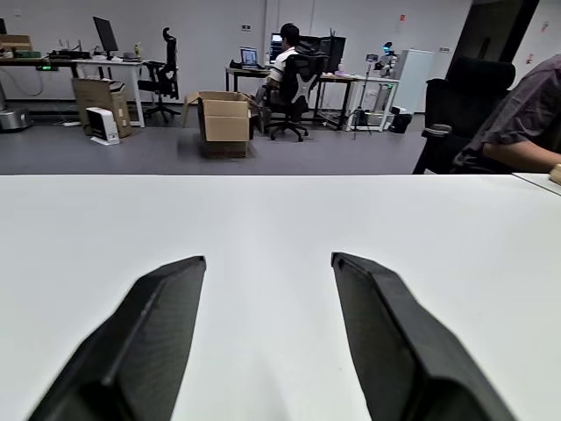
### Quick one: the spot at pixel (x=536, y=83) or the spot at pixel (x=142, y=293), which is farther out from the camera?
spot at pixel (x=536, y=83)

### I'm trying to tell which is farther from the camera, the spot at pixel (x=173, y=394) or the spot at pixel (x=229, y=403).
spot at pixel (x=229, y=403)

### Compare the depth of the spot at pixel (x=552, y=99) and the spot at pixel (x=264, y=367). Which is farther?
spot at pixel (x=552, y=99)

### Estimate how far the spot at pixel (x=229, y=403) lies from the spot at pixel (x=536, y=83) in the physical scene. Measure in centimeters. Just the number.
121.6

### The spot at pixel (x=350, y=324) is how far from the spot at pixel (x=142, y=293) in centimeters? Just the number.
6.1

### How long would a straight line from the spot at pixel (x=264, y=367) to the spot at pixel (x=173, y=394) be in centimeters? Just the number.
11.3

